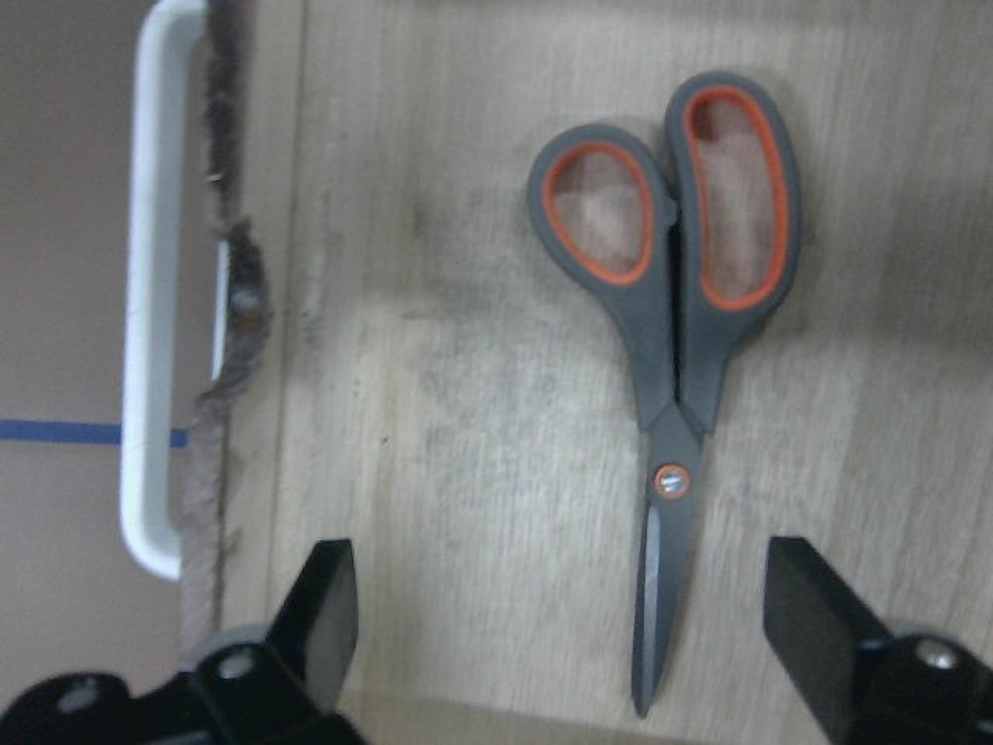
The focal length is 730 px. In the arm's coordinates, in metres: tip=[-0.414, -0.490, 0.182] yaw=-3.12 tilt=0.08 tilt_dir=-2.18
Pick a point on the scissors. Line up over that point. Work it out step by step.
Scissors: pixel (698, 286)
Where the gripper would land: (540, 460)
Error right in the image ≈ 0.045 m
Error up in the image ≈ 0.054 m
Image right, in the arm's axes = (cos(yaw), sin(yaw)) = (cos(-3.12), sin(-3.12)) = (-1.000, -0.022)
Image up, in the arm's axes = (-sin(yaw), cos(yaw)) = (0.022, -1.000)
Move = error right × image right + error up × image up = 0.045 × (-1.000, -0.022) + 0.054 × (0.022, -1.000) = (-0.044, -0.055) m
New position = tip + move = (-0.414, -0.490) + (-0.044, -0.055) = (-0.458, -0.545) m
Length of the move = √((-0.044)² + (-0.055)²) = 0.070 m
Lined up already (within 0.02 m)? 0.070 ≥ 0.02, so no
